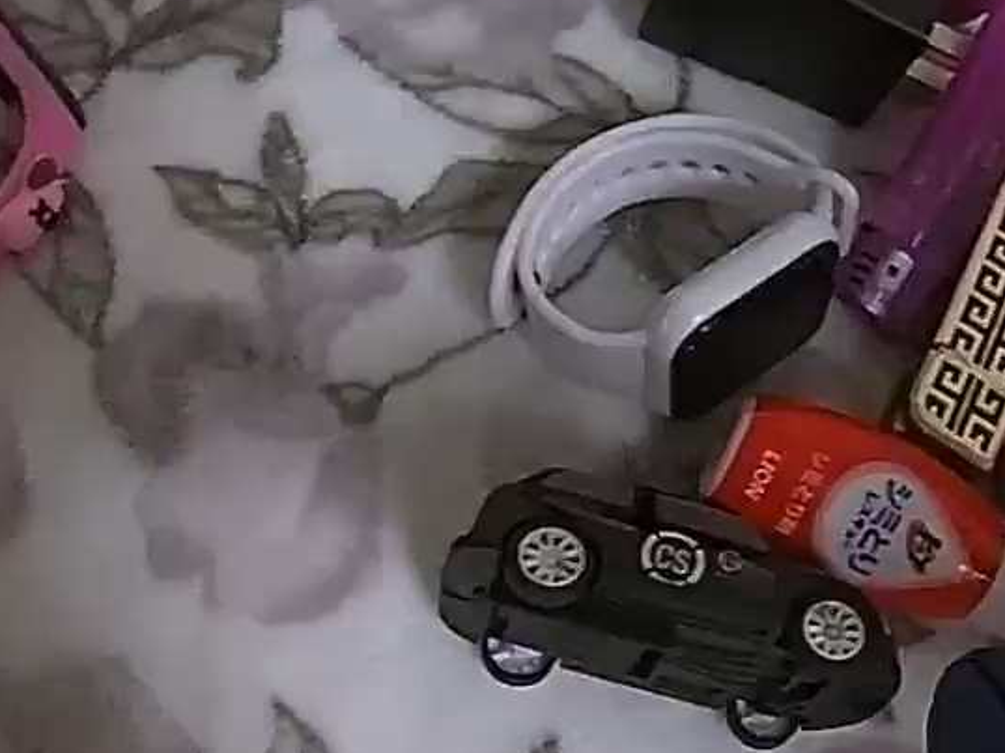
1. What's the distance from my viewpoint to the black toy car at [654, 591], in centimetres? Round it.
~16 cm.
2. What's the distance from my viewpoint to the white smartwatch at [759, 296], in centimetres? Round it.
~18 cm.
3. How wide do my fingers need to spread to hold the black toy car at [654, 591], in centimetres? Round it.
~3 cm.
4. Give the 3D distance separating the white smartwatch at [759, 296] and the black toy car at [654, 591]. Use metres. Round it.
~0.05 m.
